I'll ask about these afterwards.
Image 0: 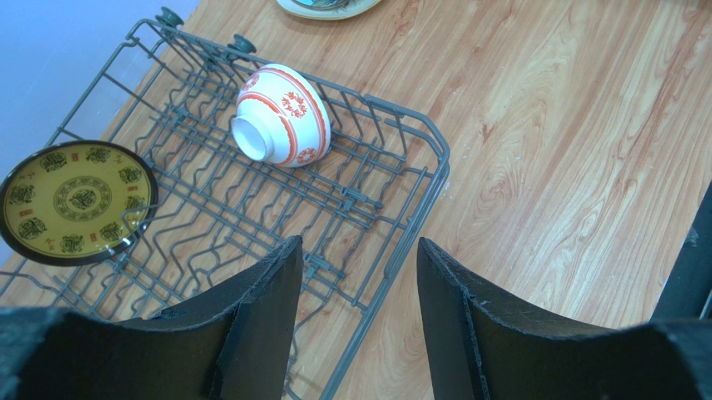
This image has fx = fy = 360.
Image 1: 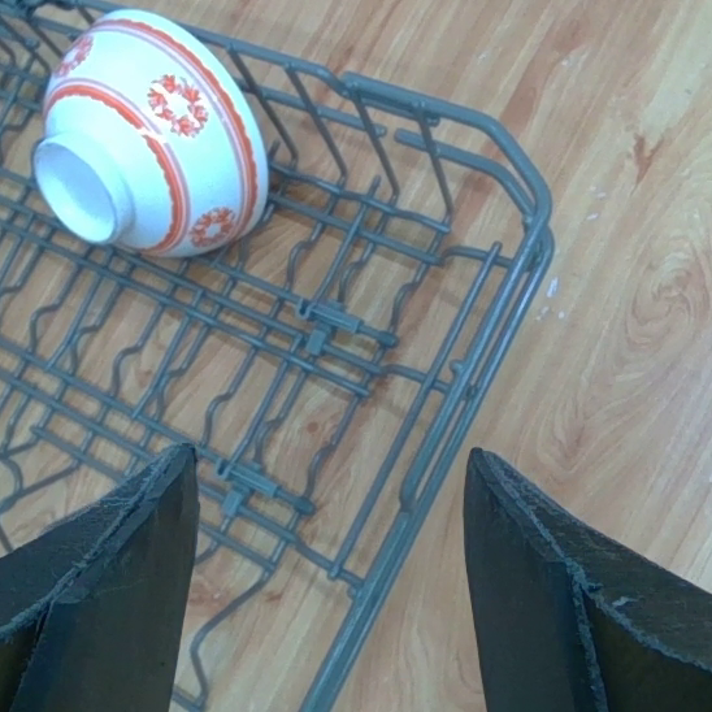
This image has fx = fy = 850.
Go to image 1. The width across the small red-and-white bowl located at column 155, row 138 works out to 0.097 m.
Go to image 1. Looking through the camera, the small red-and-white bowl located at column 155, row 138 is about 0.337 m away.
